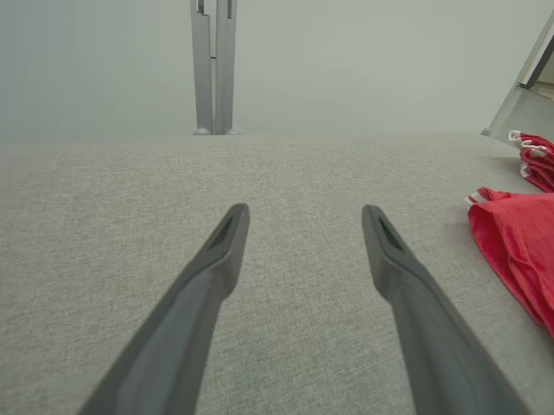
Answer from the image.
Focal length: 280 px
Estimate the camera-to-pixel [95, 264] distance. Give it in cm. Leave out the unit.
17.8

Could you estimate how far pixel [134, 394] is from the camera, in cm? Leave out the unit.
5.4

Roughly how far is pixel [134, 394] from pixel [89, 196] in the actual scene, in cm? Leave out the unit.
21.4

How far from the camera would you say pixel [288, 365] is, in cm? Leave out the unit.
14.5

